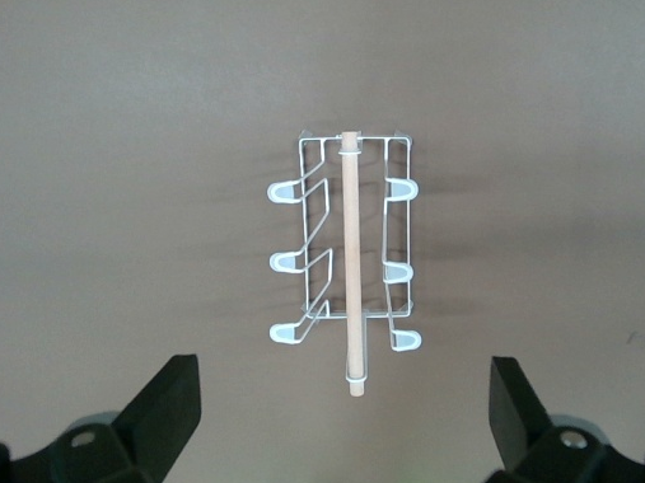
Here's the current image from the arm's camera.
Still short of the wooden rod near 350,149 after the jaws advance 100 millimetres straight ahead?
Yes.
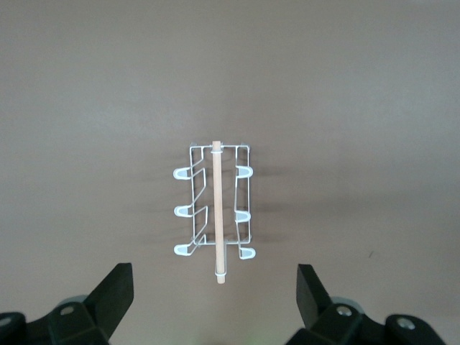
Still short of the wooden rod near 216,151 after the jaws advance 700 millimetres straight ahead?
No.
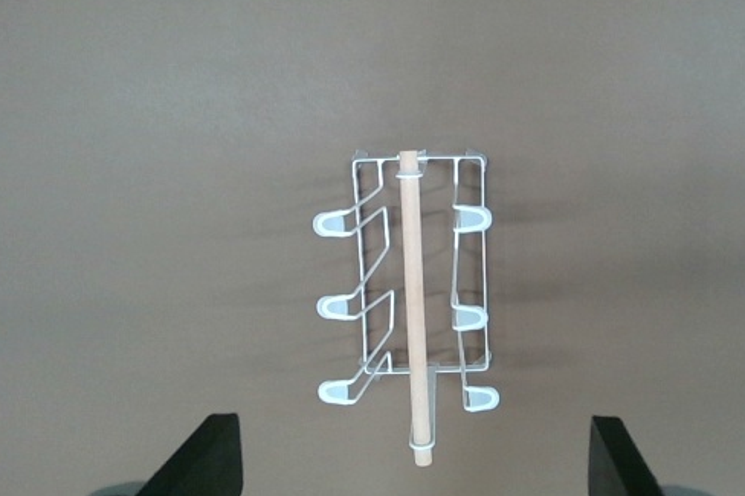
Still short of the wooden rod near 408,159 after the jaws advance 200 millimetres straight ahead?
Yes.
